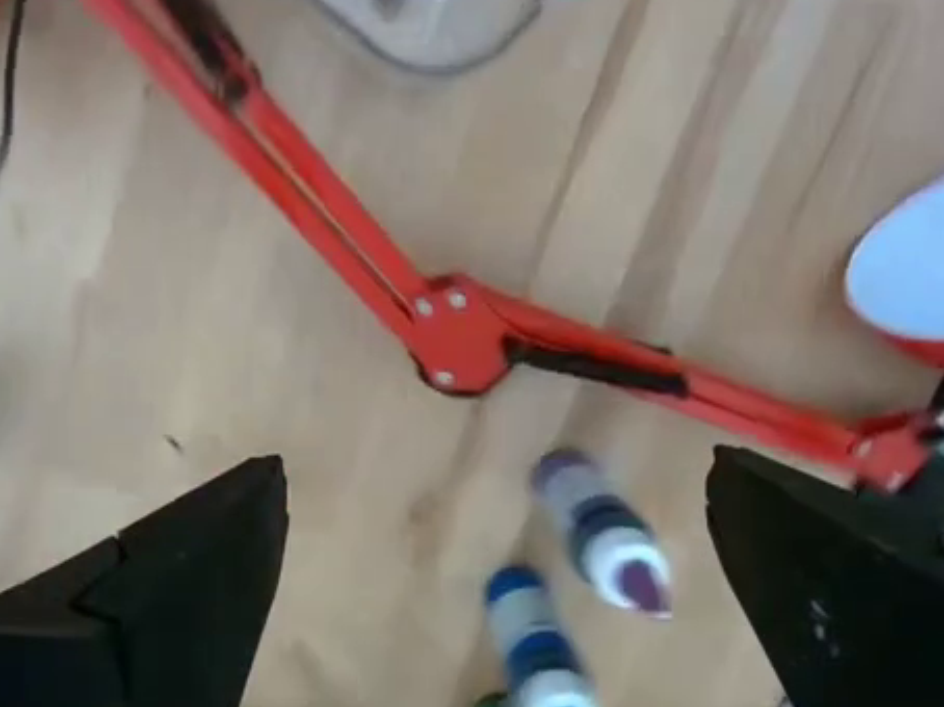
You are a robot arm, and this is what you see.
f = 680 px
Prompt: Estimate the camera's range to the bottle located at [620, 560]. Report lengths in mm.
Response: ~254 mm

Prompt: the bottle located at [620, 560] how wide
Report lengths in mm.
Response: ~31 mm

